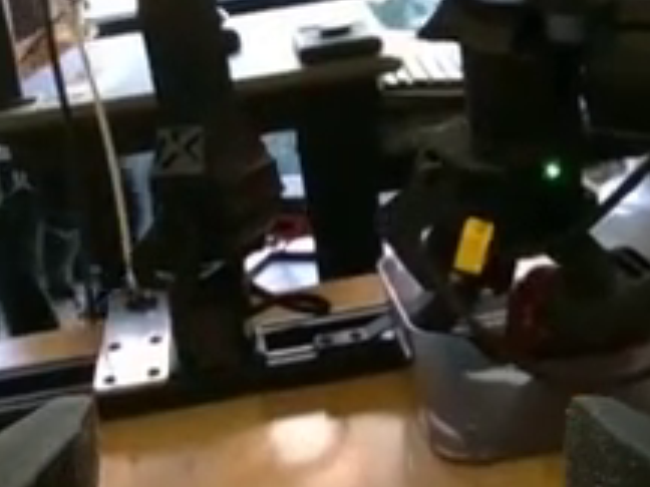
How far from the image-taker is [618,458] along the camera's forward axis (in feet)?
0.313

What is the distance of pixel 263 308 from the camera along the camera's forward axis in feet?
2.251

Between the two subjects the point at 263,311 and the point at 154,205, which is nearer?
the point at 154,205

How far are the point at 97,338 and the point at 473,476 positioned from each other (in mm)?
336

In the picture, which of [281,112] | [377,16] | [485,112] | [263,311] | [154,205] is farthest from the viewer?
[377,16]

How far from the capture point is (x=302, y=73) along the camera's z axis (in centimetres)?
95.8

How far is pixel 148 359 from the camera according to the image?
667 millimetres

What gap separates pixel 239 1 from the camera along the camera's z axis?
3.249 meters

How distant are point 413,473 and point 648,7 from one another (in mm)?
266

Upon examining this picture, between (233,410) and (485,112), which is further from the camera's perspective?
(233,410)

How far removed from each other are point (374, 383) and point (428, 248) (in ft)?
0.541

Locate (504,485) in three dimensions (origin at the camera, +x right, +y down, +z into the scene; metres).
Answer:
(0.093, 0.128, 0.520)

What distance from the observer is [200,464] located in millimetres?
574

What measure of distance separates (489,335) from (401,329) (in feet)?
0.330

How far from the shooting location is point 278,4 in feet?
10.709

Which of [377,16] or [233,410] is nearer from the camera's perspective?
[233,410]

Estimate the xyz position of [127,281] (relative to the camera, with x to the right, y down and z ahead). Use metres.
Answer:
(-0.164, 0.031, 0.793)

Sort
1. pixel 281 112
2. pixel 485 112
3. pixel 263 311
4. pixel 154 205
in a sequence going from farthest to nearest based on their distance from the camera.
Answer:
pixel 281 112 → pixel 263 311 → pixel 154 205 → pixel 485 112

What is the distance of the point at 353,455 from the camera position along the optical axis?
22.16 inches

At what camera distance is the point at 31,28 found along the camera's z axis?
41.09 inches

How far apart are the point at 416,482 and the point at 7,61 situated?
0.688m

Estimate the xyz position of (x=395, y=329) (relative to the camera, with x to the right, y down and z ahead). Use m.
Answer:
(0.044, 0.055, 0.634)
